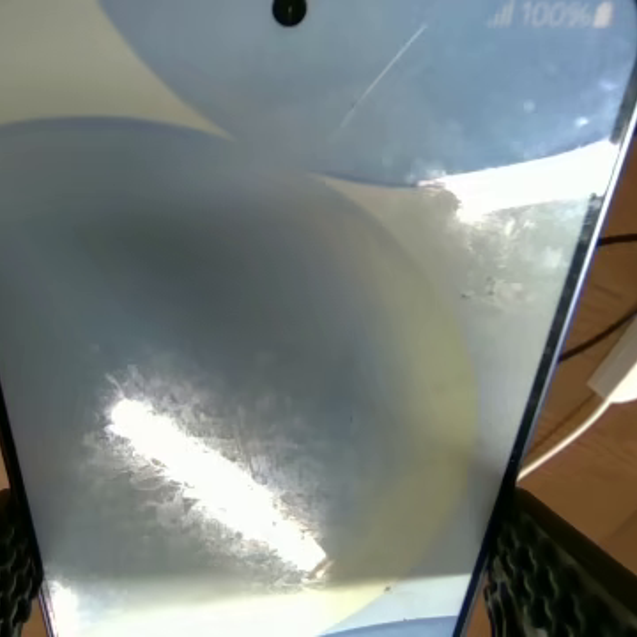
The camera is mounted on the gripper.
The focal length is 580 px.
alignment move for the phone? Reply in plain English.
Needs 0.2 inches right and 2.2 inches up to point at the phone.
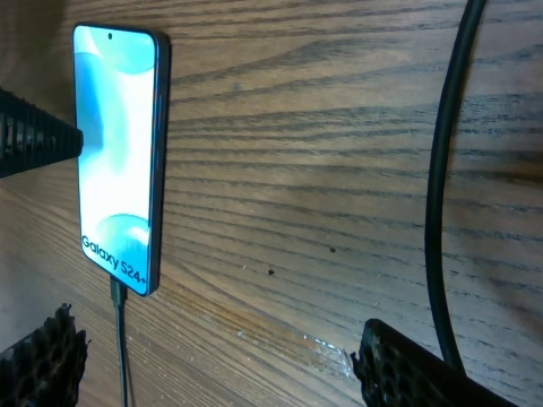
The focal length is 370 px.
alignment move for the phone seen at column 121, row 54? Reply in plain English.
Needs 2.2 inches left and 2.4 inches up to point at the phone.
